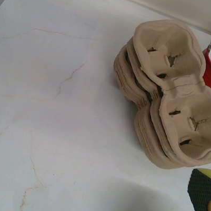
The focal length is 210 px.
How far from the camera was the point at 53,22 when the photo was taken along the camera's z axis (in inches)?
16.54

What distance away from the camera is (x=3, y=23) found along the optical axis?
385 millimetres

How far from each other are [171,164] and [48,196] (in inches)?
7.25

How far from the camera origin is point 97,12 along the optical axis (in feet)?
1.527

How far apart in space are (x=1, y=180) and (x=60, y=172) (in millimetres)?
87

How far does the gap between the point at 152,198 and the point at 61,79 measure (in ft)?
0.834

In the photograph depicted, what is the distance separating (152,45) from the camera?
0.352 m

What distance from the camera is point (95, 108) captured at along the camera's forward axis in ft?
1.229

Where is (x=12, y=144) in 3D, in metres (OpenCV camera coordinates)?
(-0.145, 0.062, 0.310)

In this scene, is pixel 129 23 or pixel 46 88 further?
pixel 129 23

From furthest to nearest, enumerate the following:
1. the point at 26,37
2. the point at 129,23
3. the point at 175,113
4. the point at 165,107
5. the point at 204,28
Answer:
the point at 204,28 > the point at 129,23 > the point at 26,37 > the point at 175,113 > the point at 165,107

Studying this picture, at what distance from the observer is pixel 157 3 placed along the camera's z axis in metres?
0.531

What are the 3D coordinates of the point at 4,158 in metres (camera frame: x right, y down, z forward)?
(-0.152, 0.080, 0.299)

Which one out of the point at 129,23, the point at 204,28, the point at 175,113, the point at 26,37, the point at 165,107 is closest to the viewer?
the point at 165,107

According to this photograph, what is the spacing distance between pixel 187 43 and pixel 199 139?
0.485 ft

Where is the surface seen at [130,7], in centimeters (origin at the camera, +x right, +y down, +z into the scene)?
(5.9, -23.5, 50.1)

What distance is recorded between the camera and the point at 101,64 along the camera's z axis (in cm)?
41.4

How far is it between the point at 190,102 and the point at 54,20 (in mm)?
308

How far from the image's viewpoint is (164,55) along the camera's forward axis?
0.361 m

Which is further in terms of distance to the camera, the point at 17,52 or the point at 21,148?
the point at 17,52

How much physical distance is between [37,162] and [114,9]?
37.9 centimetres

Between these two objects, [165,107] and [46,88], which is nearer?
[165,107]

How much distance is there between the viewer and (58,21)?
1.393 feet
